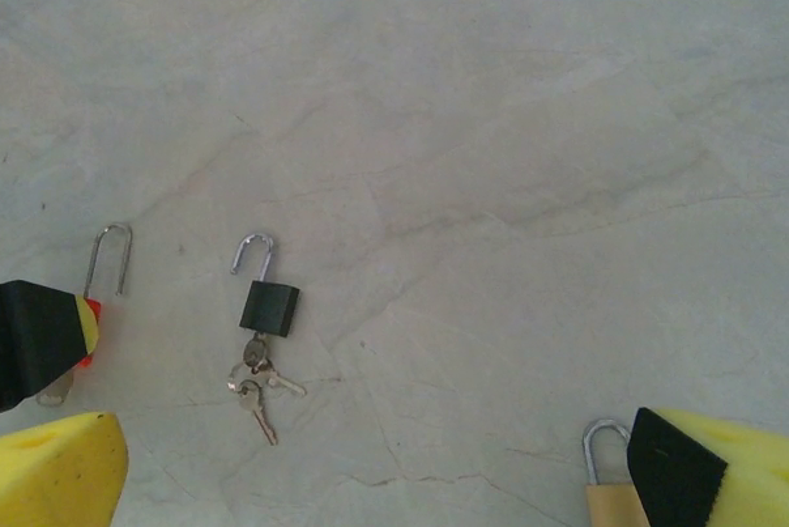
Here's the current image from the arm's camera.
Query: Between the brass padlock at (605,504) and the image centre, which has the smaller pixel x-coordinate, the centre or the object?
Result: The centre
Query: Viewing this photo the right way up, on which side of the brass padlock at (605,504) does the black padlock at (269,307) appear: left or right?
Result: Left
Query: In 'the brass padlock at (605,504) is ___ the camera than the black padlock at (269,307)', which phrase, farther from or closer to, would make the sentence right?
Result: Closer to
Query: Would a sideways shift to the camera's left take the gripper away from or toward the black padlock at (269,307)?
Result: Toward
